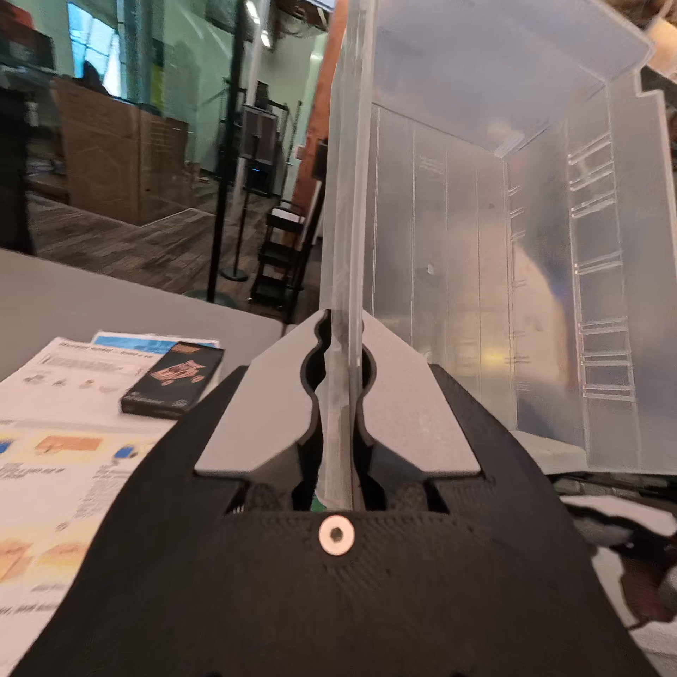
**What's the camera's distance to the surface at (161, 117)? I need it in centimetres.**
About 267.5 cm

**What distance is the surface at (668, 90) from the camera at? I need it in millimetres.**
About 2465 mm

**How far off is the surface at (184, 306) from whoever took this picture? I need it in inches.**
About 28.5 in

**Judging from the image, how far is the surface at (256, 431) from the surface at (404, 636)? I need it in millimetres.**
About 48 mm

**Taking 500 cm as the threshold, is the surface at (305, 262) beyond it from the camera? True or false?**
False

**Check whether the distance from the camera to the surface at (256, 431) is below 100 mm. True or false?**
True

